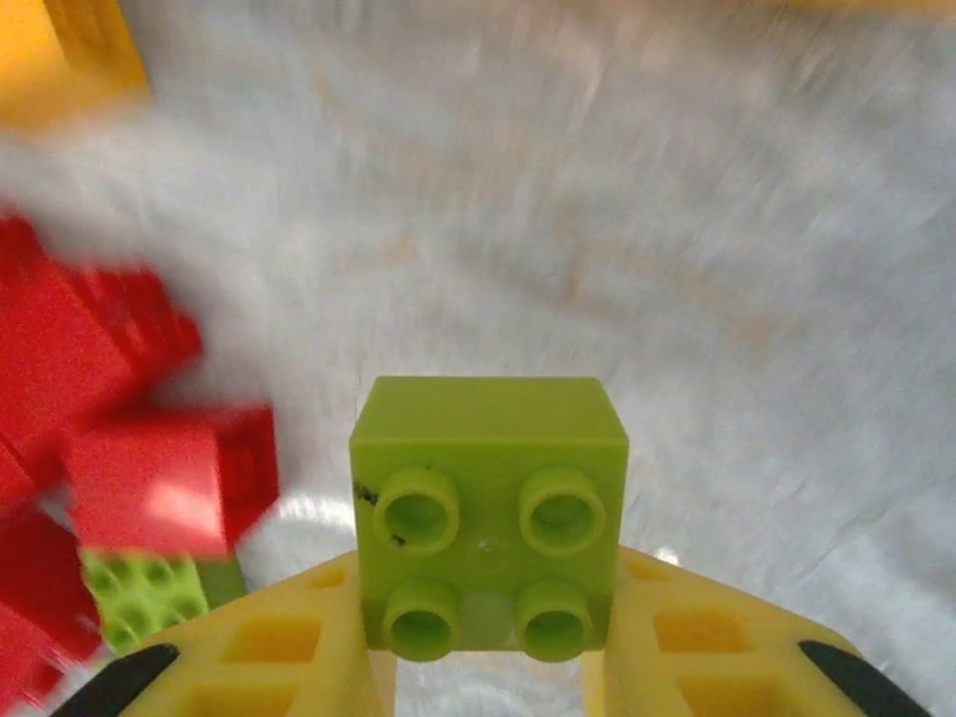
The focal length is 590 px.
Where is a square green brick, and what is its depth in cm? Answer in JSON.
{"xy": [489, 478], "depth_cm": 6.9}
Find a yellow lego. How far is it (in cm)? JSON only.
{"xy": [70, 63], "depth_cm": 12.8}
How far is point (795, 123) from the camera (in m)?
0.145
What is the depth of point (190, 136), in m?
0.157
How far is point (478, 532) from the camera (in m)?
0.071
